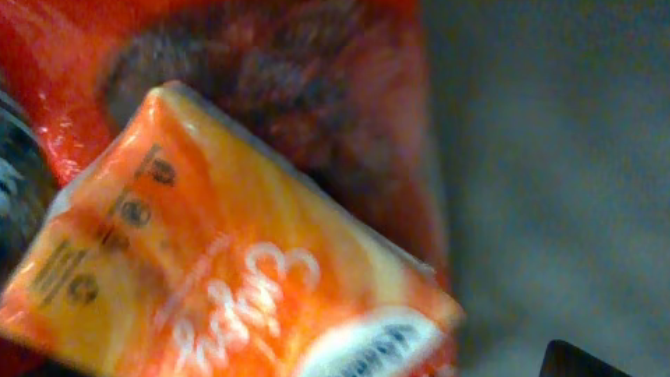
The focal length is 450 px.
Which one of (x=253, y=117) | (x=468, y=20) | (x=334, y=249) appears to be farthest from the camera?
(x=468, y=20)

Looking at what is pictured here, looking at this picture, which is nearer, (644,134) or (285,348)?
(285,348)

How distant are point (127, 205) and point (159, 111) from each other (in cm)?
1.7

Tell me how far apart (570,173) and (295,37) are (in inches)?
4.10

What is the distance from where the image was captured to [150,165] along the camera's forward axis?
2.98 inches

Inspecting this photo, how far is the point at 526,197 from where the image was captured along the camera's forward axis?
0.152 m

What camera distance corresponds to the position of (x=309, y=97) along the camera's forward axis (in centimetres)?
10.5

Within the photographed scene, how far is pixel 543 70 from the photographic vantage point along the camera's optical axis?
5.80 inches

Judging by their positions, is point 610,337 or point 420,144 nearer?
point 420,144

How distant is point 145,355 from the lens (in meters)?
0.077

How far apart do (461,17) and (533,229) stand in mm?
73

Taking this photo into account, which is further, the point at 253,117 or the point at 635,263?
the point at 635,263

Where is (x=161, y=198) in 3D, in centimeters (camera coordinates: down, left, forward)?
(0.2, 2.9, 7.5)

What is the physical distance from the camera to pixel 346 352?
8.4 centimetres

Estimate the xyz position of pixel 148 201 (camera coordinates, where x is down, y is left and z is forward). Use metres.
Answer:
(0.002, 0.031, 0.075)

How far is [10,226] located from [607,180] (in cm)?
17.1

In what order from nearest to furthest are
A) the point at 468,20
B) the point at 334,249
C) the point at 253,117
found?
the point at 334,249 → the point at 253,117 → the point at 468,20

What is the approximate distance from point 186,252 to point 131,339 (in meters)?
0.019

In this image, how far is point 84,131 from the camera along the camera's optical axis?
0.090 m

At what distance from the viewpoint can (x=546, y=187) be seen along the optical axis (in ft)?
0.499

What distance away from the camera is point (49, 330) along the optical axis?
0.071 metres

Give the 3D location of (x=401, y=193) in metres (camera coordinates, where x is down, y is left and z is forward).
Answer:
(0.001, -0.017, 0.117)

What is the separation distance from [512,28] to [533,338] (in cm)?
10.4
